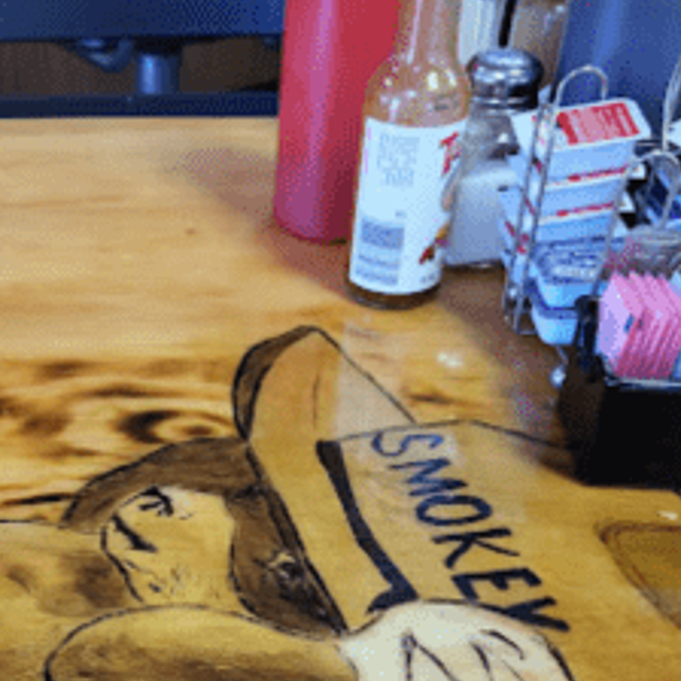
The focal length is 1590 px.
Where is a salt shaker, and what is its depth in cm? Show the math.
Position in the image: (487, 153)
Opposite edges: (466, 266), (509, 50)
Apparent size = sqrt((509 - 466)^2 + (266 - 50)^2) = 220 px
True size: about 10.9 cm
Depth = focal length * true size / apparent size = 1590 * 10.9 / 220 = 78.8 cm
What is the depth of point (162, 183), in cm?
90.9
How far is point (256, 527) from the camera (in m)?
0.645
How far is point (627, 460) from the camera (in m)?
0.657
